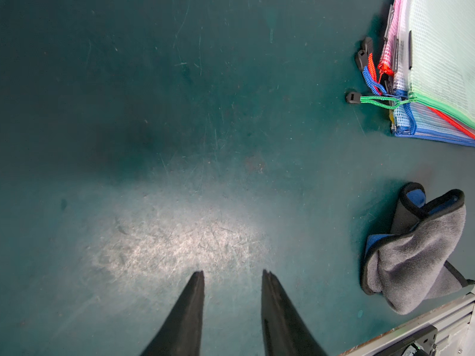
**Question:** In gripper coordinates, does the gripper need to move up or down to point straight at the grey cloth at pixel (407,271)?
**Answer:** down

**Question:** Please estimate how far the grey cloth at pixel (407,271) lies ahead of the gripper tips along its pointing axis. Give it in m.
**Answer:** about 0.117 m

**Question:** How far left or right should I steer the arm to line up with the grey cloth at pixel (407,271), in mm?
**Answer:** 225 mm right

